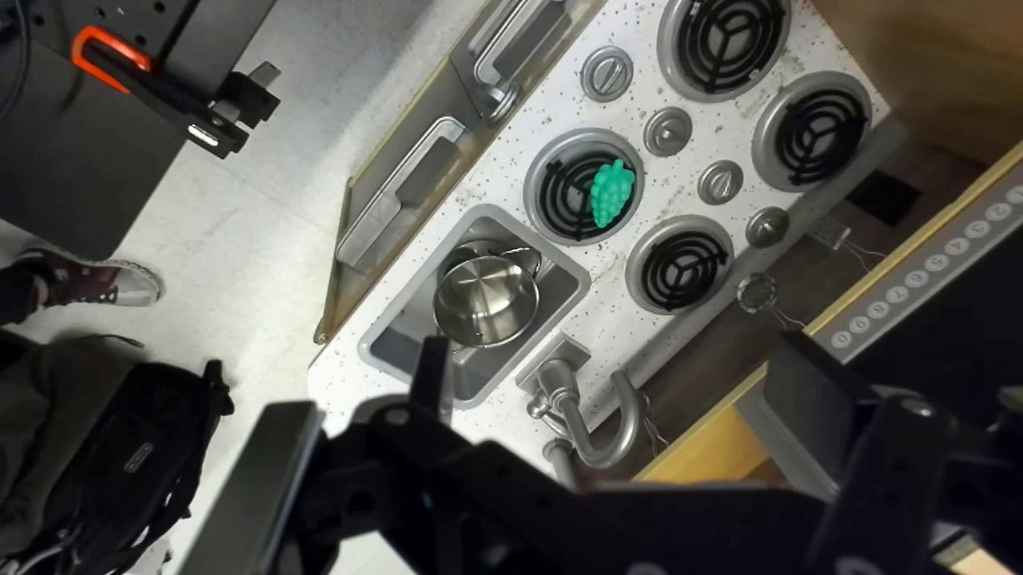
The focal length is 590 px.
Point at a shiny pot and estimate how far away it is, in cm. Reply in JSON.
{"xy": [485, 302], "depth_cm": 72.0}
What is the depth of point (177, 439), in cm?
118.2
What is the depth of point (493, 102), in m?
0.632
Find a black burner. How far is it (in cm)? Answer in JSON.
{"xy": [560, 195], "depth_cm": 63.2}
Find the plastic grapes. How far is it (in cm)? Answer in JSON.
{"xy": [611, 192], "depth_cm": 63.3}
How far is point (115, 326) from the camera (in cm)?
123.4
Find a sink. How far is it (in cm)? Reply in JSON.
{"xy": [400, 334], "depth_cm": 72.2}
